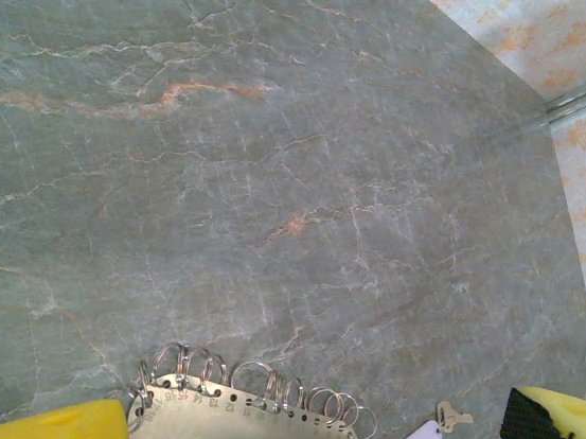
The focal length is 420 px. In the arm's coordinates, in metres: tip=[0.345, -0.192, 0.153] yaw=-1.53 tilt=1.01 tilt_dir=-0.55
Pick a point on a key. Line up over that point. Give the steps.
Key: at (448, 416)
Where the gripper would land: (119, 403)
Gap right in the picture ≈ 0.263 m
Gap up in the picture ≈ -0.014 m
Picture right, in the arm's axes = (cos(yaw), sin(yaw)) = (cos(-1.53), sin(-1.53)) = (0.041, -0.999)
Picture up, in the arm's axes = (-sin(yaw), cos(yaw)) = (0.999, 0.041)
Move = gap right · picture right + gap up · picture up = 0.263 · (0.041, -0.999) + (-0.014) · (0.999, 0.041) = (-0.003, -0.263) m
New position = tip + move = (0.345, -0.192) + (-0.003, -0.263) = (0.342, -0.455) m
Distance to move = √((-0.003)² + (-0.263)²) = 0.263 m
Lined up before the move (within 0.02 m)? 0.263 ≥ 0.02, so no
